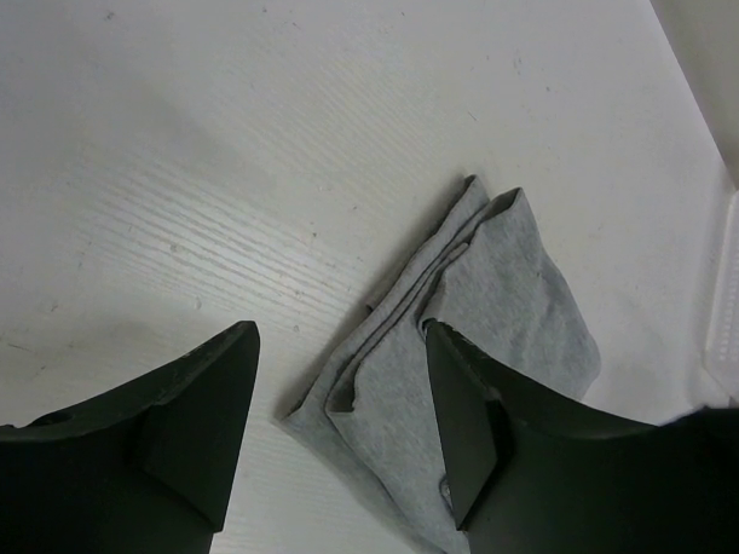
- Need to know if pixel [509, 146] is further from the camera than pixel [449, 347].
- Yes.
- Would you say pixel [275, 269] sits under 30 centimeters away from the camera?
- Yes.
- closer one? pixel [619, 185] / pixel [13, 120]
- Pixel [13, 120], by the look of it.
